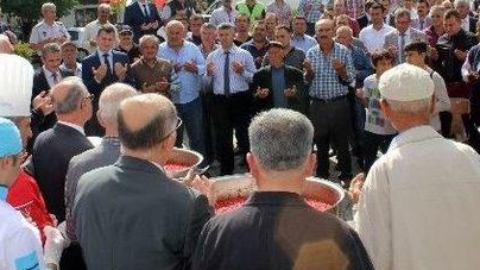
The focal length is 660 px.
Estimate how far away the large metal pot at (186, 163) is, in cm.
473.8
